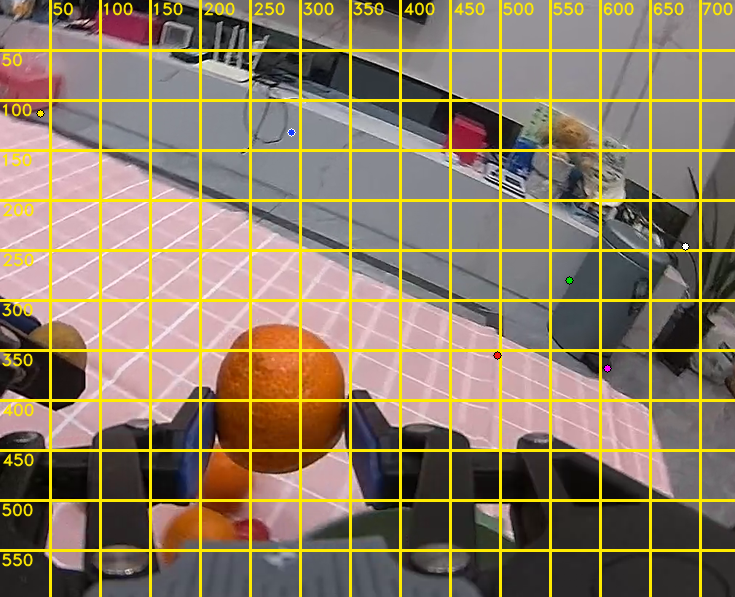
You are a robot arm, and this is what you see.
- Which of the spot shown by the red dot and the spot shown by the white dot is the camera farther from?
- the spot shown by the white dot
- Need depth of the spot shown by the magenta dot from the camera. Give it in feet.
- approx. 5.3 ft
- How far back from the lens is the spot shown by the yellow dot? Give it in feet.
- approx. 5.7 ft
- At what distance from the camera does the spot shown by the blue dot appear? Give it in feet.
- approx. 5.6 ft
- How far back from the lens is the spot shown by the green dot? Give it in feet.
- approx. 5.7 ft
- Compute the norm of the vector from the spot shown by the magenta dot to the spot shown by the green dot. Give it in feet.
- approx. 1.0 ft
